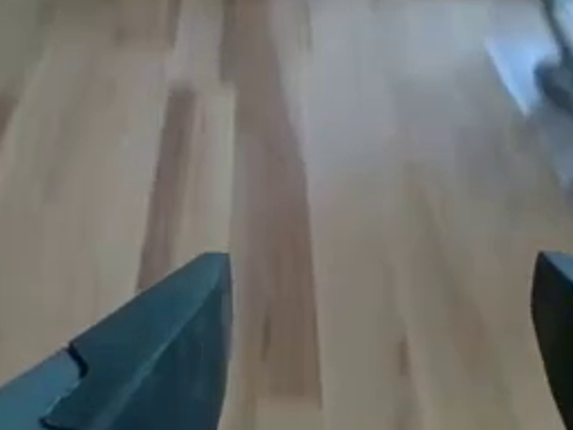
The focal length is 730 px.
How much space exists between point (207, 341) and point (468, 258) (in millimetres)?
328

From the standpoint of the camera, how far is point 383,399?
33.1 cm

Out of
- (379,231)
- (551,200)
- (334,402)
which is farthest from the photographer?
(551,200)

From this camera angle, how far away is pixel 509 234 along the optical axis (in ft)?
1.366

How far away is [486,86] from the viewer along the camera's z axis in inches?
20.55

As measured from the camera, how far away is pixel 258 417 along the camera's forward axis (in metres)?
0.319

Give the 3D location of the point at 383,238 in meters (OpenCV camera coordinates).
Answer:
(0.055, 0.012, 0.402)

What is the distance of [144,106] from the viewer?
45.8 cm

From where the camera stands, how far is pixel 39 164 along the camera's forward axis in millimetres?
412

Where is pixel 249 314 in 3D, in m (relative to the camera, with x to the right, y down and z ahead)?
(-0.017, 0.047, 0.357)

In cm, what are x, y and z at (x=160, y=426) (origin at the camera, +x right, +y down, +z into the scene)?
(-1.2, 2.1, 7.4)

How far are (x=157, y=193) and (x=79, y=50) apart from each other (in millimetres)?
150

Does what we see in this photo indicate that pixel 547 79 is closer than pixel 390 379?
No

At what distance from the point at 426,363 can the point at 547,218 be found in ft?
0.459

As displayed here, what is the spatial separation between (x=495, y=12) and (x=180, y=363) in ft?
1.775

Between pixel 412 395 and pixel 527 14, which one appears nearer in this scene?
pixel 412 395

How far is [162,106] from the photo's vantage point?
46.0 centimetres

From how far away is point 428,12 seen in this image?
1.939ft

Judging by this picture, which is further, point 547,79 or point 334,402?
point 547,79

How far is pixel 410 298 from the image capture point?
375 millimetres

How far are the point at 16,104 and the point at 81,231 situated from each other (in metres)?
0.115

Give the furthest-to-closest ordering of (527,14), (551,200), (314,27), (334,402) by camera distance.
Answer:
(314,27), (527,14), (551,200), (334,402)

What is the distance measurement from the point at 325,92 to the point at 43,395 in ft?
1.440
